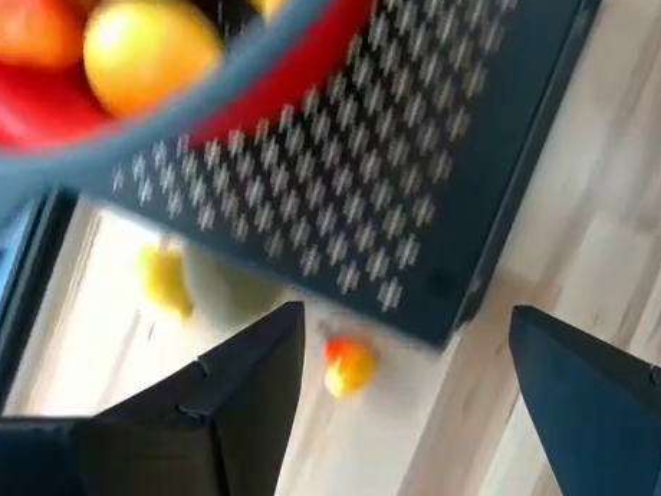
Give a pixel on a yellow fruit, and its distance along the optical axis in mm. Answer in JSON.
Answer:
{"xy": [165, 278], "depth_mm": 319}

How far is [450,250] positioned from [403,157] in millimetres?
37

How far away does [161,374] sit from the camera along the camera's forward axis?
13.99 inches

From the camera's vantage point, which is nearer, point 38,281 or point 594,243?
point 594,243

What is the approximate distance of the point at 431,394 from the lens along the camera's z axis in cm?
28.6

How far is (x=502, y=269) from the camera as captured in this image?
10.90 inches

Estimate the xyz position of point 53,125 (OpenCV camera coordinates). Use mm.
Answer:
(-89, -39, 156)

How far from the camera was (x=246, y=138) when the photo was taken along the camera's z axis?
0.186 meters

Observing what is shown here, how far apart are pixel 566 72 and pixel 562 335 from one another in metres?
0.243

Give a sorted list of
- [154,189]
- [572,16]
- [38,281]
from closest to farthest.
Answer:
[572,16] → [154,189] → [38,281]

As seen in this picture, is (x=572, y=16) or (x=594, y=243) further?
(x=594, y=243)

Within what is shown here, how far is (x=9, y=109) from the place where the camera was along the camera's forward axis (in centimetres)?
15.5

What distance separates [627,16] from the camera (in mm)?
262

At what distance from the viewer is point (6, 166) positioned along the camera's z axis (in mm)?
114

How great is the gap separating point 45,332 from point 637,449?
0.438m

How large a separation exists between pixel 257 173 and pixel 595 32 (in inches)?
8.99

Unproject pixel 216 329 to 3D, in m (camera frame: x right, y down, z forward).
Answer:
(-0.081, 0.059, 0.342)

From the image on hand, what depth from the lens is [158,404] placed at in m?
0.064
